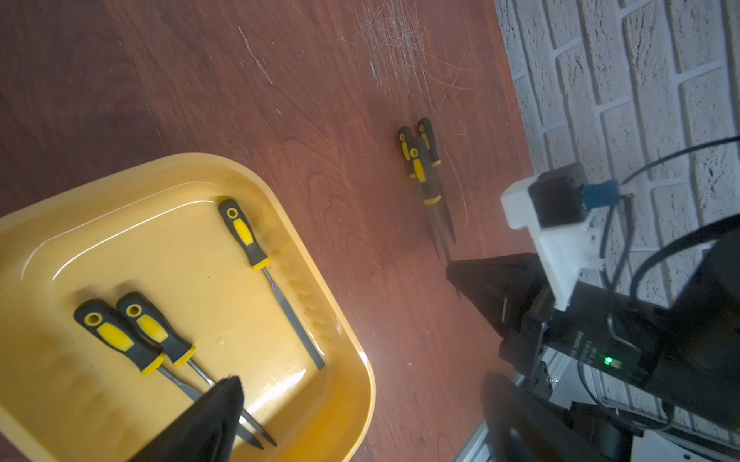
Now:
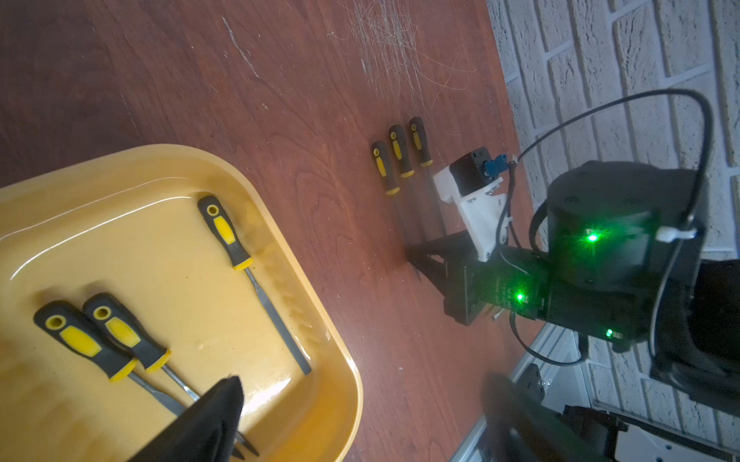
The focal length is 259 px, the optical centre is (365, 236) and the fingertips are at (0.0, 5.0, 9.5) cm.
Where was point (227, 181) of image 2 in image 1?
[246, 185]
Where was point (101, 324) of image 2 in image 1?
[133, 321]
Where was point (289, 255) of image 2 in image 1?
[306, 256]
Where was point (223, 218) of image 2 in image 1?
[242, 220]
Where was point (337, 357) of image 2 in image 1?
[351, 353]
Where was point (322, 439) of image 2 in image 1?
[337, 430]
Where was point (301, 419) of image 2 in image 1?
[315, 411]
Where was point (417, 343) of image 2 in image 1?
[425, 340]
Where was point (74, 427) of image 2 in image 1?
[110, 416]
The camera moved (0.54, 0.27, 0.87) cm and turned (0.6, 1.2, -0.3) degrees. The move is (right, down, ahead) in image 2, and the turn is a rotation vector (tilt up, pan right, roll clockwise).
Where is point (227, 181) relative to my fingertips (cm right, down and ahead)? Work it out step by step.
In image 1: (246, 185)
Lens distortion: small
With the camera's turn undone = (246, 185) rotated by (-0.6, -1.2, 0.3) degrees = (240, 187)
Disparity in x = 240 - 227 = 13 px
Pixels from centre = 240 - 365 = -125 px
Depth = (focal length × move right - pixels from centre × move ahead) / disparity = (259 × 0.54 - (-125) × 0.87) / 13 = (139.86 - (-108.75)) / 13 = 248.61 / 13 = 19.1 cm
Right of the camera ≈ -10.1 cm
Down from the camera ≈ -3.8 cm
Offset = (right, down, depth) - fingertips = (-10.1, -3.8, 19.1) - (0.0, 5.0, 9.5) = (-10.1, -8.8, 9.6) cm
Between the fingers? no
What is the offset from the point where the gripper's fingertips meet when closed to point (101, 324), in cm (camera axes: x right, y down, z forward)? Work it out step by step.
In image 1: (133, 321)
Lens distortion: small
With the camera's turn undone = (133, 321) rotated by (-0.6, -1.2, 0.3) degrees = (122, 324)
Disparity in x = 122 - 101 = 21 px
Pixels from centre = 122 - 365 = -243 px
Depth = (focal length × move right - pixels from centre × move ahead) / disparity = (259 × 0.54 - (-243) × 0.87) / 21 = (139.86 - (-211.41)) / 21 = 351.27 / 21 = 16.7 cm
Right of the camera ≈ -17.1 cm
Down from the camera ≈ 5.3 cm
Offset = (right, down, depth) - fingertips = (-17.1, 5.3, 16.7) - (0.0, 5.0, 9.5) = (-17.1, 0.3, 7.2) cm
Between the fingers? no
